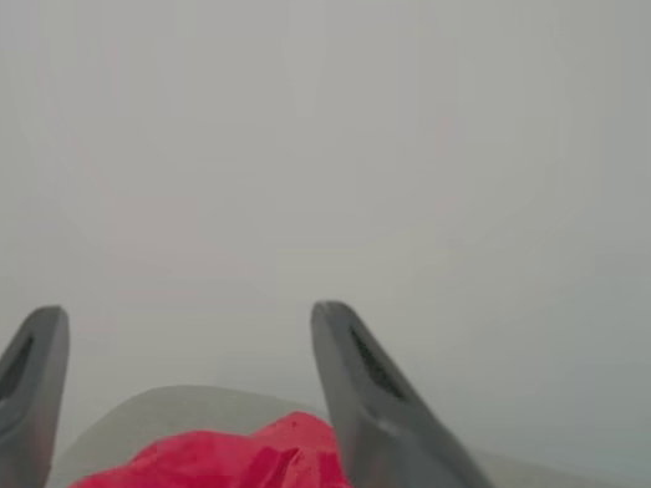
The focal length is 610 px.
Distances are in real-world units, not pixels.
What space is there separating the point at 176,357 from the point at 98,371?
11.0cm

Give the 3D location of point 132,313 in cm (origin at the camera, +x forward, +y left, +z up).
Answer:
(64.3, 20.8, -7.6)

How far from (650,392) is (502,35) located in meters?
0.314

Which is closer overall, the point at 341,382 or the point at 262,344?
the point at 341,382

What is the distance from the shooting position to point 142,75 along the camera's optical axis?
0.548 m

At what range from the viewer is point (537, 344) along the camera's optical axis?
0.563m

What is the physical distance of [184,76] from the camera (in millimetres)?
542

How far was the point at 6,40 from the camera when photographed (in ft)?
1.849

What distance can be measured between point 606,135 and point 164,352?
0.453 meters

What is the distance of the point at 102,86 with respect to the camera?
560 mm

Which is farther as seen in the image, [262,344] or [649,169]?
[262,344]

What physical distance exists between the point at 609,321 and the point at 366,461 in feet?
1.681

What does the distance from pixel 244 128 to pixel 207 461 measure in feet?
1.056

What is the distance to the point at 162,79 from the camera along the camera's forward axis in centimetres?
54.6

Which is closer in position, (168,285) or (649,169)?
(649,169)

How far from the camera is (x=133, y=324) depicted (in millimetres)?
647

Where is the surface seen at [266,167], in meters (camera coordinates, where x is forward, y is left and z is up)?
(0.555, 0.053, 0.069)

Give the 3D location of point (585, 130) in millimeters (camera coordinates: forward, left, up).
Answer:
(498, -189, 85)

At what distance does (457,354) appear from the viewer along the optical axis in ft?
1.908

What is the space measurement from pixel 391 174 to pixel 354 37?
0.117 meters

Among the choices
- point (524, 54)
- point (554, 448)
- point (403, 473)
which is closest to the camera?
point (403, 473)

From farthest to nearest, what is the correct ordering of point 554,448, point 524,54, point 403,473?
point 554,448
point 524,54
point 403,473

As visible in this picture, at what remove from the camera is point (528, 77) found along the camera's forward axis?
1.612 feet
